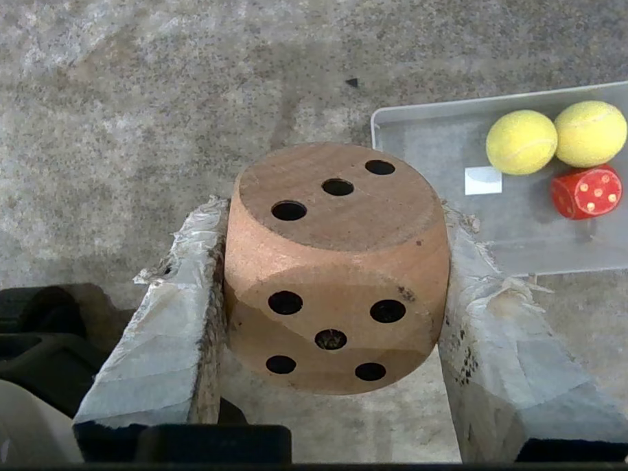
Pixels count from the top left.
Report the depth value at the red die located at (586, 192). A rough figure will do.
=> approx. 46 cm
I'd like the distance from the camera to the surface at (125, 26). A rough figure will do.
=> approx. 49 cm
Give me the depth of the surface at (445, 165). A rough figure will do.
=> approx. 50 cm
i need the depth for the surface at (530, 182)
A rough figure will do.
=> approx. 51 cm
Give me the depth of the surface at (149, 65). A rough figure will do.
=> approx. 49 cm
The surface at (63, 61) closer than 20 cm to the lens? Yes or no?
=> no
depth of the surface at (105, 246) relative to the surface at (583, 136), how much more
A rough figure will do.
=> approx. 9 cm
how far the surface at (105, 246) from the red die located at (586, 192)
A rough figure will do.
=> approx. 54 cm
